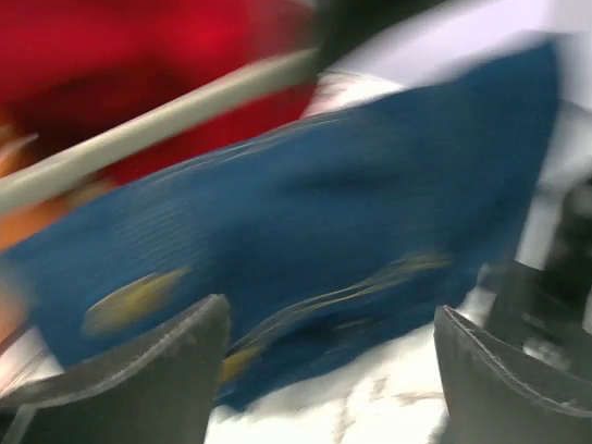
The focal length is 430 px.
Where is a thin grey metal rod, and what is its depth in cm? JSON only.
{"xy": [46, 180], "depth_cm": 16.1}
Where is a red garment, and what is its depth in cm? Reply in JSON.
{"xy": [87, 63], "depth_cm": 29.7}
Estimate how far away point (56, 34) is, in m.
0.284
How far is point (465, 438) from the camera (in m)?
0.121
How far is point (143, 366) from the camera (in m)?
0.092
